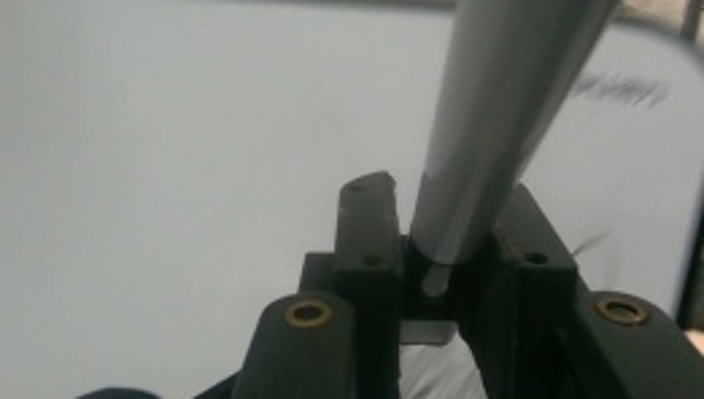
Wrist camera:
<question>Estimate how far from the lens the surface at (343, 101) is. Answer in mm.</question>
<answer>Estimated at 190 millimetres.</answer>
<question>Of the surface at (503, 268) and the surface at (103, 22), which has the smaller depth?</question>
<answer>The surface at (503, 268) is closer to the camera.</answer>
<question>how far is it the surface at (503, 268) to the surface at (352, 49)
Answer in mm.</question>
<answer>~134 millimetres</answer>
<question>Need depth of the surface at (349, 297) from the camera. Answer in mm.</question>
<answer>Depth: 78 millimetres.</answer>
<question>What's the range from the camera to the surface at (25, 173), in mm?</question>
<answer>Somewhere near 243 millimetres.</answer>
